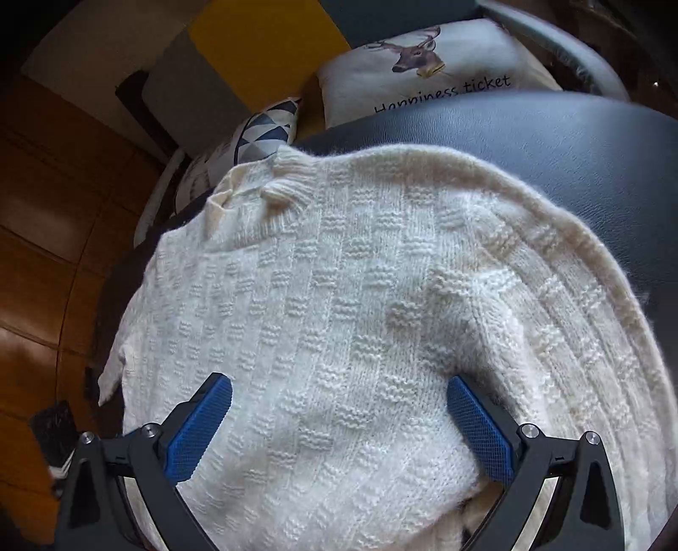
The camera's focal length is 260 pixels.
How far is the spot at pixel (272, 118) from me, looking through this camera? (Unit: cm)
about 55.7 centimeters
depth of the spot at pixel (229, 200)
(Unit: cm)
about 24.9 centimeters
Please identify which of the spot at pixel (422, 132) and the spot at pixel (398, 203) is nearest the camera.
the spot at pixel (398, 203)
